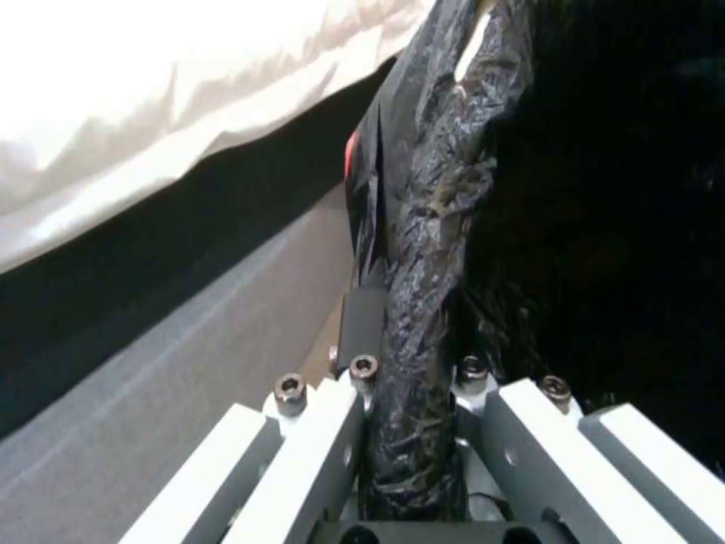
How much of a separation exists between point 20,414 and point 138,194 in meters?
0.164

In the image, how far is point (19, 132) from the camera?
0.685 ft

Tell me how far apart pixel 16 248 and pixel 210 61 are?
0.544 feet

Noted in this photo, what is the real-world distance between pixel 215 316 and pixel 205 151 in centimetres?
15.3

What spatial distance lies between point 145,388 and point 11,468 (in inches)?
3.89

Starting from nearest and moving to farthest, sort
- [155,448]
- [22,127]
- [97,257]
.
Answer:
1. [22,127]
2. [97,257]
3. [155,448]

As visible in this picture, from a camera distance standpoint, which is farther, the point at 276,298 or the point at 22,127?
the point at 276,298

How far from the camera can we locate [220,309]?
421 mm

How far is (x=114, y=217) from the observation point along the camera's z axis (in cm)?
30.6

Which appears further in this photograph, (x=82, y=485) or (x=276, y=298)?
(x=276, y=298)

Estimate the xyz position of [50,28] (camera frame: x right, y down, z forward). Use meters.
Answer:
(-0.185, -0.109, 0.215)

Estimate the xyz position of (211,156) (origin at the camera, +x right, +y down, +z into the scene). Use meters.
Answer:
(-0.152, -0.088, 0.361)

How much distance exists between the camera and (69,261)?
288 millimetres

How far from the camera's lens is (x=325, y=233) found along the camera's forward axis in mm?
605

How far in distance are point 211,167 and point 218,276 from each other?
0.103 meters

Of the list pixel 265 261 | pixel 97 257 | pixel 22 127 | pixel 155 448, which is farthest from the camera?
pixel 265 261

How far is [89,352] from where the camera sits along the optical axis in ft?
1.063

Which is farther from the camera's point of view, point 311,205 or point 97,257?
point 311,205

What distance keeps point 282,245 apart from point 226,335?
0.391 feet

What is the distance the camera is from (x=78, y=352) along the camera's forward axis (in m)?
0.315

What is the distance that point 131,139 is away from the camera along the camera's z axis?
263 millimetres

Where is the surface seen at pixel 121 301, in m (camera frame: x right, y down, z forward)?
(-0.224, 0.018, 0.335)

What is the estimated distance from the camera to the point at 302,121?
0.458m
